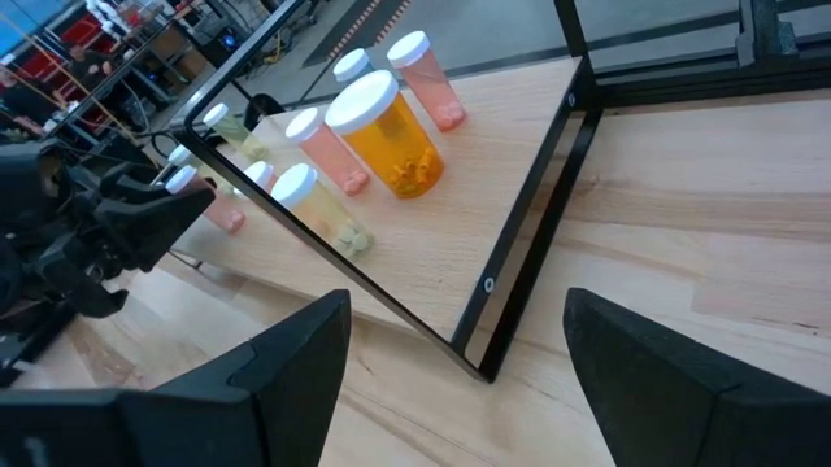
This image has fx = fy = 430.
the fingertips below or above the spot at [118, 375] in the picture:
above
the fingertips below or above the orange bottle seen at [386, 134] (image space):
below
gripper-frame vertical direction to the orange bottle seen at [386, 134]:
up
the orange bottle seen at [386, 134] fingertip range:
4.9in
